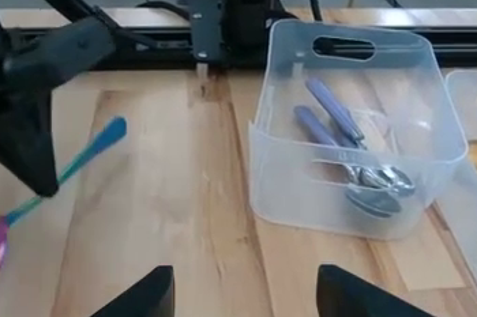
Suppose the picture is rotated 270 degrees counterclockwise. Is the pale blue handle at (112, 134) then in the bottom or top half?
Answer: top
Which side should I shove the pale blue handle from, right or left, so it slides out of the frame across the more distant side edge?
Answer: left
